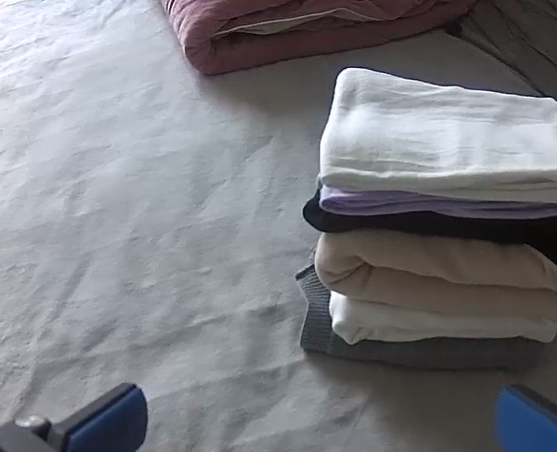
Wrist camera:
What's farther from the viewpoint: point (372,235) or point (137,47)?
point (137,47)
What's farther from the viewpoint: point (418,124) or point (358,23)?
point (358,23)
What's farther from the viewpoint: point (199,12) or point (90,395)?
point (199,12)
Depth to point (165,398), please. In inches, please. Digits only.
16.0
